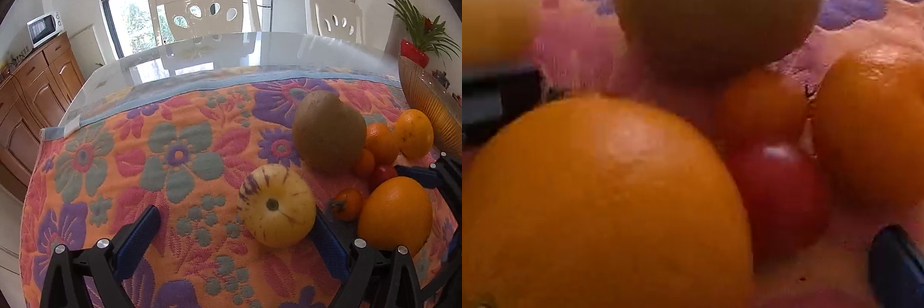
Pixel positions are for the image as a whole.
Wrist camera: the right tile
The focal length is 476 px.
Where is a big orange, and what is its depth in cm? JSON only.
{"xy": [597, 250], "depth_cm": 6.4}
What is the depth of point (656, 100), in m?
0.138
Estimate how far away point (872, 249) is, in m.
0.106
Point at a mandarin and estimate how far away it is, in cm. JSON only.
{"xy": [888, 127], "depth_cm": 10.1}
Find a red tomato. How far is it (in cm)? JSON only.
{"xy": [782, 196], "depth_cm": 9.7}
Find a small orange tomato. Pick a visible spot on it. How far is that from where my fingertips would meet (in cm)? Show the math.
Where the fingertips would meet: pixel (673, 231), depth ≈ 12.9 cm
Small orange tomato: pixel (762, 107), depth ≈ 11.6 cm
Ahead = object depth - fingertip depth = 11.6 - 12.9 = -1.3 cm
Right of the fingertips ≈ 2.2 cm
Down from the fingertips ≈ -3.5 cm
Distance = √(ahead² + right² + down²) = √((-1.3)² + 2.2² + (-3.5)²) = 4.3 cm
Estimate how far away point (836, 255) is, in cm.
11.0
